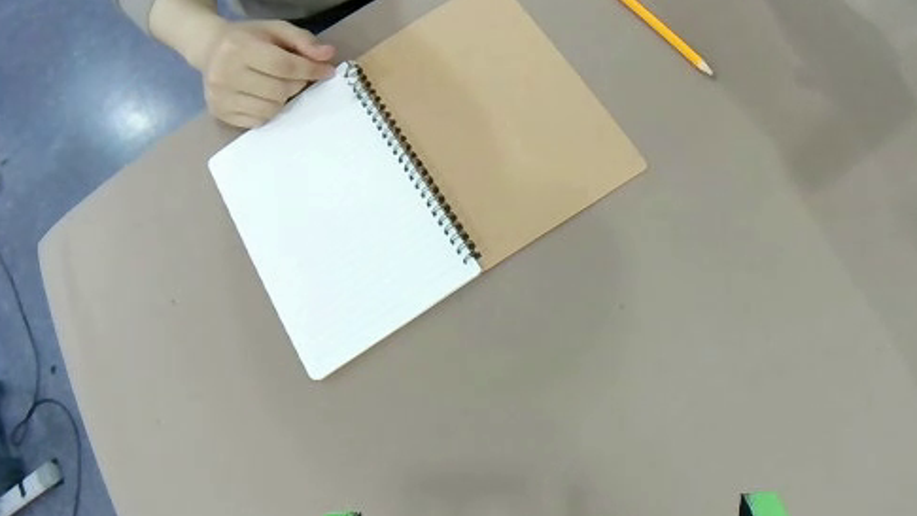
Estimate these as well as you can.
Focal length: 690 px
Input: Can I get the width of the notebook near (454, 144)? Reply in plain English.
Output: To fit around the notebook near (454, 144), the fingers should spread 0.276 m.
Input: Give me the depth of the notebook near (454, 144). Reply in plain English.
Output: The notebook near (454, 144) lies at roughly 0.489 m from the camera.
